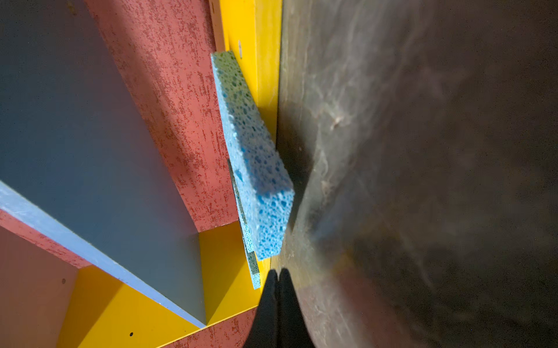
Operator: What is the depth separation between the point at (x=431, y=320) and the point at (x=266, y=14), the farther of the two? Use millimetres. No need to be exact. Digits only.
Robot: 36
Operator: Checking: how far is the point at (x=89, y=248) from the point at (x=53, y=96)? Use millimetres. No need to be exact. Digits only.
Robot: 98
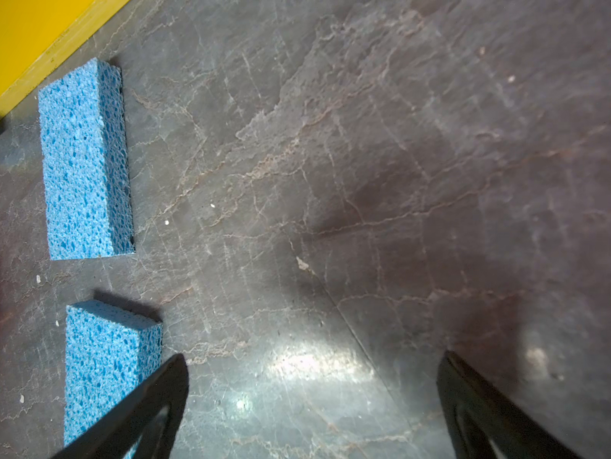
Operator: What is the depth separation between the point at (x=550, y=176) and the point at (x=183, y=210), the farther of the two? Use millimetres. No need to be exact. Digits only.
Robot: 70
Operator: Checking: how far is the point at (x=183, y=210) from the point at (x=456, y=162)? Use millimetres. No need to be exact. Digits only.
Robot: 145
